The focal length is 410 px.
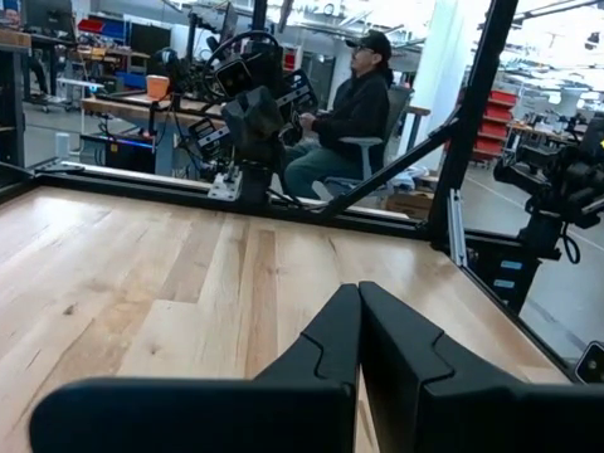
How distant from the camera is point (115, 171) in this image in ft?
2.50

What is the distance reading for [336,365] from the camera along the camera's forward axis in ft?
0.20

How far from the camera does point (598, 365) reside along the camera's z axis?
390 millimetres

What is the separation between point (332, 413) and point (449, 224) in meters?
0.75

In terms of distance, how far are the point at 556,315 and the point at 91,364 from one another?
2.65m

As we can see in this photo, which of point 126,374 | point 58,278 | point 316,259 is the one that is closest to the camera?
point 126,374

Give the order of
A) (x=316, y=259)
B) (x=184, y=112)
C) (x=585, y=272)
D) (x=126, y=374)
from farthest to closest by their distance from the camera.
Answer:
(x=585, y=272) → (x=184, y=112) → (x=316, y=259) → (x=126, y=374)

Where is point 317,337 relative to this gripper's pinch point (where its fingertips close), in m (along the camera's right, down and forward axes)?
(-0.011, 0.000, -0.037)

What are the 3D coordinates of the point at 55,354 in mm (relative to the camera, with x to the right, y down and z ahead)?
(-192, 100, 322)

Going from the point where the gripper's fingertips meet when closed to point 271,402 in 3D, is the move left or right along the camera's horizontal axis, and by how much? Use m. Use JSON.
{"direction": "left", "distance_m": 0.017}

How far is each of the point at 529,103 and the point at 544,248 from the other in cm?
492.5

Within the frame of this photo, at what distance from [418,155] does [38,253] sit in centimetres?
60.6

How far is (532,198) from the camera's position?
0.82m

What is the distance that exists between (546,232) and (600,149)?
183mm

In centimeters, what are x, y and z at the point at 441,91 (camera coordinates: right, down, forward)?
(141.6, -137.3, 408.7)

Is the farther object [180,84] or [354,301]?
[180,84]

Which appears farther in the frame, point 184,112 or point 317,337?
point 184,112

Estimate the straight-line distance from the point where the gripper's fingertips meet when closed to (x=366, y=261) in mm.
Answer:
503

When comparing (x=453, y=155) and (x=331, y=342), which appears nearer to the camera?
(x=331, y=342)

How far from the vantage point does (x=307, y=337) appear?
0.07 m

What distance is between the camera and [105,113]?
2084mm

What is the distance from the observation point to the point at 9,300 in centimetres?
37.3

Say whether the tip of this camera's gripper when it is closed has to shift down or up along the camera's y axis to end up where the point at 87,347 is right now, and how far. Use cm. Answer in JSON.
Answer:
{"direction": "down", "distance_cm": 7.9}

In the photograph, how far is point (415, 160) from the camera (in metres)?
0.75

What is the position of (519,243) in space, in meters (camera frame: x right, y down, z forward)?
(0.446, 0.035, 0.817)

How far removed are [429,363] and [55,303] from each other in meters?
0.40

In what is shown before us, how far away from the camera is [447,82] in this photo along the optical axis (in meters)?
4.06
